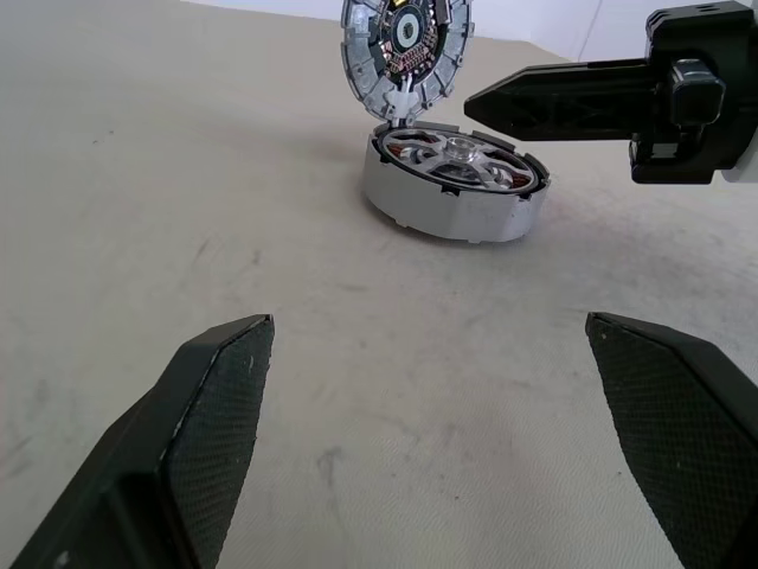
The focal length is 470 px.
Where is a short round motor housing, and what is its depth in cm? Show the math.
Position in the image: (448, 184)
Opposite edges: (365, 162), (542, 204)
Span in the image = sqrt((542 - 365)^2 + (204 - 162)^2) = 182 px
Real span ≈ 8.8 cm
Distance = focal length * real span / span in the image = 470 * 8.8 / 182 = 22.7 cm
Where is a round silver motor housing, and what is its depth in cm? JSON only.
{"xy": [443, 210], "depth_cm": 21.3}
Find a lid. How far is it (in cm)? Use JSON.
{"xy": [404, 46], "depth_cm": 23.9}
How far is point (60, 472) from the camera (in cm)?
10.7
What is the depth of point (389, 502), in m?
0.115
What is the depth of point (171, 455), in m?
0.058
